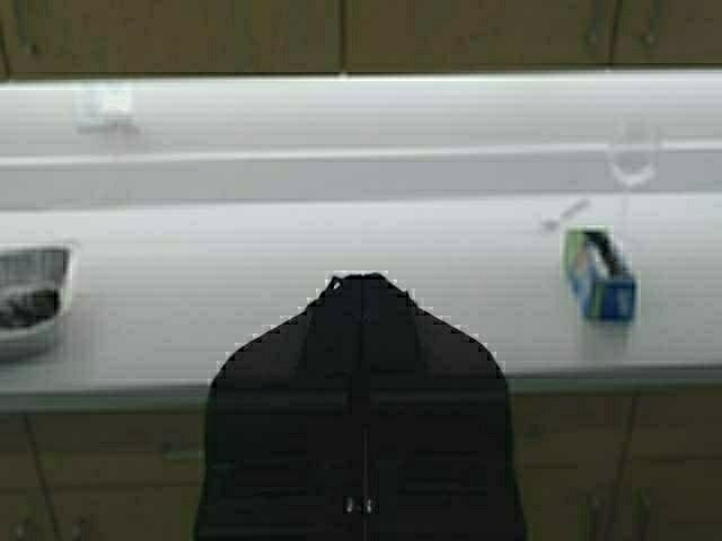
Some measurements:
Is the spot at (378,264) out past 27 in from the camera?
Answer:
yes
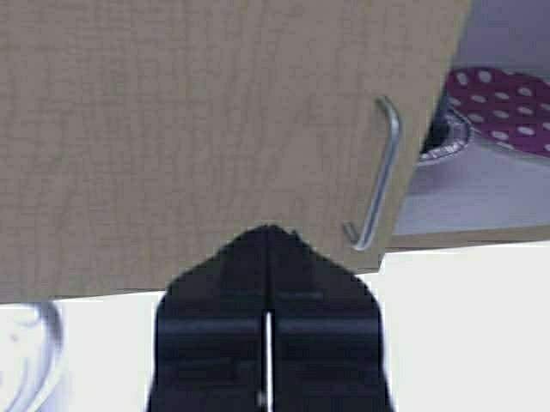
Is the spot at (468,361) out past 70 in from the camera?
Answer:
no
